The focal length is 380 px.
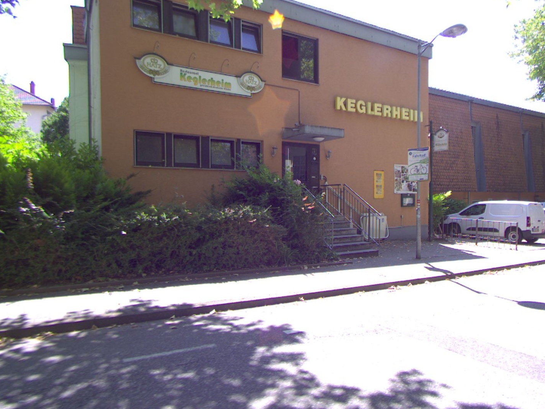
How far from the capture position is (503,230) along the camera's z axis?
53.8ft

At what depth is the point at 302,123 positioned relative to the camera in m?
11.0

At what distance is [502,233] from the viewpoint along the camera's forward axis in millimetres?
16507

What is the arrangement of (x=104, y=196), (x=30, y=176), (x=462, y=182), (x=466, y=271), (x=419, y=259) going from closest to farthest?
(x=30, y=176) < (x=104, y=196) < (x=466, y=271) < (x=419, y=259) < (x=462, y=182)

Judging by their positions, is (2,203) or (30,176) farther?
(30,176)

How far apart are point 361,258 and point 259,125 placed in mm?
4974

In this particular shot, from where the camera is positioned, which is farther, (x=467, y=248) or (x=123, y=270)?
(x=467, y=248)

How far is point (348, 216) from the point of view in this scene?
11.6 m

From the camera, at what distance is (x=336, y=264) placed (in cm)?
884

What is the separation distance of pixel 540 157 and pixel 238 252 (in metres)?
26.9

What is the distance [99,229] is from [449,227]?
1675cm

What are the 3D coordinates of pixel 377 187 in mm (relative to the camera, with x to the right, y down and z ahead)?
(3937, -606, 14143)

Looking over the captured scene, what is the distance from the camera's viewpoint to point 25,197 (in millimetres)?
6659

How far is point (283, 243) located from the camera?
9725 mm

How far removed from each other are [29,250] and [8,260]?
1.14 ft

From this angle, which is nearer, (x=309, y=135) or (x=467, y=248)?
(x=309, y=135)

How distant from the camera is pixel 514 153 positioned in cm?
2429

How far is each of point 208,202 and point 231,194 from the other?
869 mm

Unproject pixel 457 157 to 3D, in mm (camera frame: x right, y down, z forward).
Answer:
(10522, -2599, 21249)

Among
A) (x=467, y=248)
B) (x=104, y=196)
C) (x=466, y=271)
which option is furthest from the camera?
(x=467, y=248)

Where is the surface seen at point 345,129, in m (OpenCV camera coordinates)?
(2.61, -2.55, 13.37)

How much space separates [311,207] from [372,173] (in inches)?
229

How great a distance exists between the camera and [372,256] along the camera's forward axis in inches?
402
